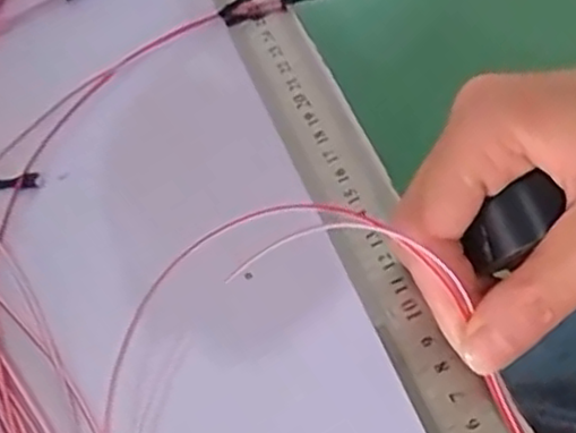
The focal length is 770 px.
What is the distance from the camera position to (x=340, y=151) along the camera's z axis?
0.934 ft

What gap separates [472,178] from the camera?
212 millimetres

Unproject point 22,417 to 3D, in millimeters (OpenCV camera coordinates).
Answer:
(-80, 61, 243)

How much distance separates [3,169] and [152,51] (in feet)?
0.24

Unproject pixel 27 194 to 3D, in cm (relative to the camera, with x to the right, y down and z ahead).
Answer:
(-9.3, -0.7, 29.7)

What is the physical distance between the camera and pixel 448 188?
8.41 inches

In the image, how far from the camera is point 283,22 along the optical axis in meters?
0.33

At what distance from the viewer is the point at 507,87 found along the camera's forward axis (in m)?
0.21

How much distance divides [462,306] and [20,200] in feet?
0.55

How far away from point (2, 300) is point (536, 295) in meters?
0.18

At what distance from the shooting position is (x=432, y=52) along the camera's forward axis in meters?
2.03

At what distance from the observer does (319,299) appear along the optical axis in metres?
0.24

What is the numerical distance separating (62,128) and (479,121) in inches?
6.63

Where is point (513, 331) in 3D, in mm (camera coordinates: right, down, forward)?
(62, 32, 207)

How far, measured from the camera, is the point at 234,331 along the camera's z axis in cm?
23.5

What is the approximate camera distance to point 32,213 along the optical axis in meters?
0.29
